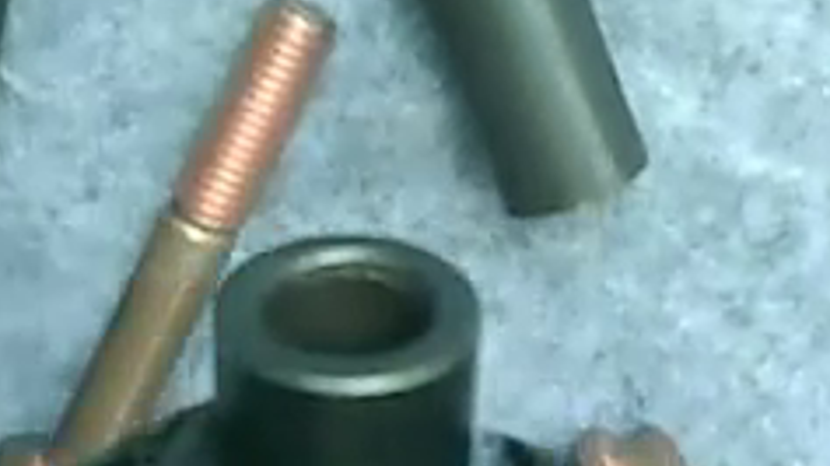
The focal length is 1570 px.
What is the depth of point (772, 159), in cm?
19.0
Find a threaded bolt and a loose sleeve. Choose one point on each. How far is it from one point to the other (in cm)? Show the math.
Threaded bolt: pixel (194, 218), depth: about 18.5 cm
Loose sleeve: pixel (523, 57), depth: about 17.2 cm
Offset in the image plane: about 4.2 cm
Depth offset = 18.5 - 17.2 = 1.3 cm
Total distance = sqrt(offset in the image plane^2 + depth offset^2) = sqrt(4.2^2 + 1.3^2) = 4.4 cm
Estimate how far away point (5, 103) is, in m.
0.190
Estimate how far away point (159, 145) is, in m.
0.191
